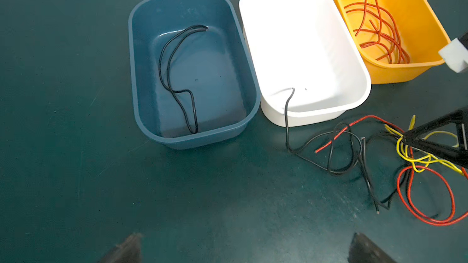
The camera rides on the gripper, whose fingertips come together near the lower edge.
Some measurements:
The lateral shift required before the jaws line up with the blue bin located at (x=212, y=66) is 0.05 m to the left.
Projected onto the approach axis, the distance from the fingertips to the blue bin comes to 0.32 m.
